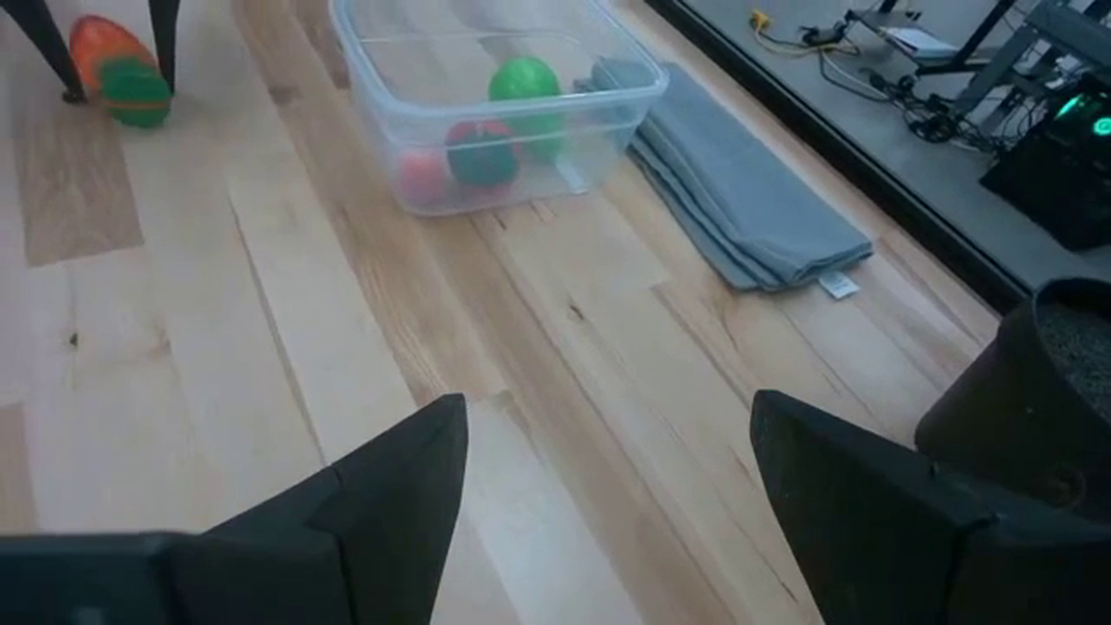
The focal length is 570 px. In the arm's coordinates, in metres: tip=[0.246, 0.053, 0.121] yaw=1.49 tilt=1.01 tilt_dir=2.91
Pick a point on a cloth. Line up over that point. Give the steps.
Cloth: at (773, 236)
Where the gripper would land: (497, 576)
Error right in the picture ≈ 0.170 m
Error up in the picture ≈ 0.219 m
Picture right, in the arm's axes = (cos(yaw), sin(yaw)) = (cos(1.49), sin(1.49)) = (0.081, 0.997)
Picture up, in the arm's axes = (-sin(yaw), cos(yaw)) = (-0.997, 0.081)
Move = error right × picture right + error up × picture up = 0.170 × (0.081, 0.997) + 0.219 × (-0.997, 0.081) = (-0.205, 0.187) m
New position = tip + move = (0.246, 0.053) + (-0.205, 0.187) = (0.041, 0.240) m
Distance to move = √((-0.205)² + 0.187²) = 0.277 m
Lined up before the move (within 0.02 m)? 0.277 ≥ 0.02, so no
